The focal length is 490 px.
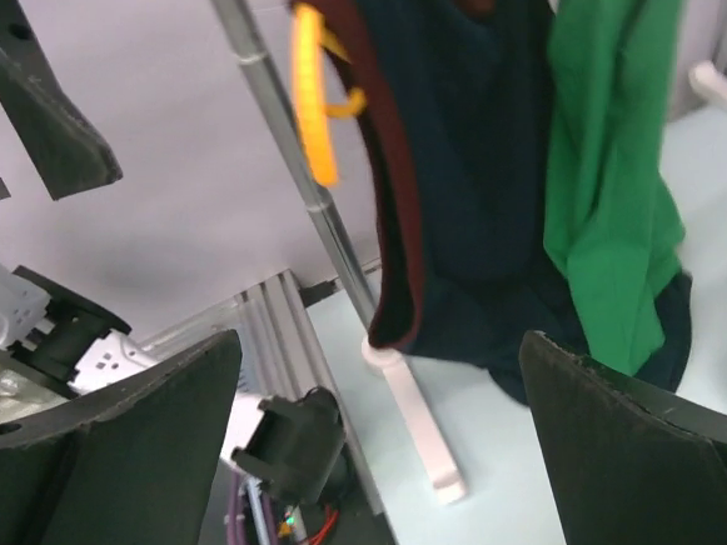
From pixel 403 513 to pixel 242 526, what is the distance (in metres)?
0.175

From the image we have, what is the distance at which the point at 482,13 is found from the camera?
0.313 metres

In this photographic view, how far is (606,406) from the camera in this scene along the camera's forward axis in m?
0.091

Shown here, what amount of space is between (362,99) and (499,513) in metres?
0.395

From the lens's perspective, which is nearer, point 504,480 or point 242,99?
point 504,480

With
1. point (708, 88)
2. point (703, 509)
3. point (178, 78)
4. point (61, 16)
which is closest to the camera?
point (703, 509)

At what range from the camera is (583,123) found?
0.399 metres

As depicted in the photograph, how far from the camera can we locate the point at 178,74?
501mm

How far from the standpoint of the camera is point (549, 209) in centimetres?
50.0

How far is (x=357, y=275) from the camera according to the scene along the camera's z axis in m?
0.462

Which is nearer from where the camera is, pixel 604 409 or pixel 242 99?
pixel 604 409

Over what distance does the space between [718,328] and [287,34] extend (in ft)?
1.791

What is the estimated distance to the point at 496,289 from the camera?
49.5 centimetres

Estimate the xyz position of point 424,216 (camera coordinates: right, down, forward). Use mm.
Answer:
(45, -41, 362)

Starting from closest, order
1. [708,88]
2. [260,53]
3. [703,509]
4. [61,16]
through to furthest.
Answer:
1. [703,509]
2. [260,53]
3. [61,16]
4. [708,88]

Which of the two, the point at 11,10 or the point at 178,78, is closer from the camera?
the point at 11,10

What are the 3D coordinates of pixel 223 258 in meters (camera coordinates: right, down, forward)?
(-0.190, -0.019, 0.674)

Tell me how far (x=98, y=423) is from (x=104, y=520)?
0.016 meters

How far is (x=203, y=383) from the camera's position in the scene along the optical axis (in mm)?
122

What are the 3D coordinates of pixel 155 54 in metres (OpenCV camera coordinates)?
(-0.200, -0.211, 0.482)

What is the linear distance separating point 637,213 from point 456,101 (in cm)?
21.4

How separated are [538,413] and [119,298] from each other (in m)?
0.644

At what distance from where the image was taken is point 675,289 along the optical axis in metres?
0.501
